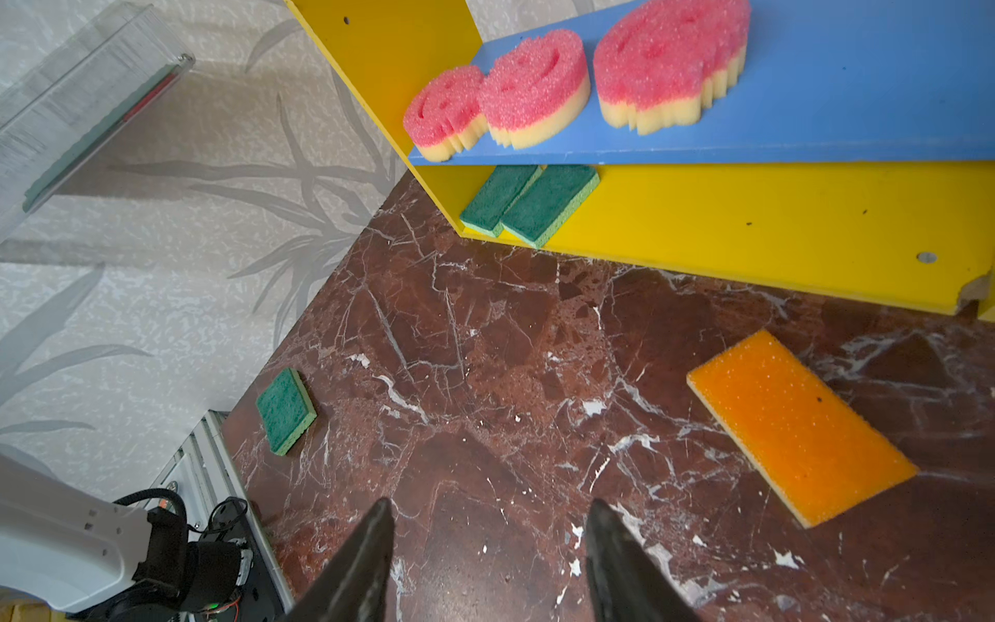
If the orange-topped foam sponge near (x=827, y=461) were pushed directly away from the centre of the photo, which way would it move in the image, left or right?

Right.

Would moving the green-topped sponge near (x=565, y=184) leftward in the camera view bring it horizontally closer to the orange-topped foam sponge near (x=827, y=461)?

No.

After a horizontal flip of this frame, like a selfie preview, where would the blue board near (x=868, y=79) appear: left or right?

Left.

Suppose the wrist-camera picture is spun 180 degrees. Of the orange-topped foam sponge near (x=827, y=461) or the green-topped sponge near (x=565, y=184), which ends up closer to the image's bottom?

The green-topped sponge.

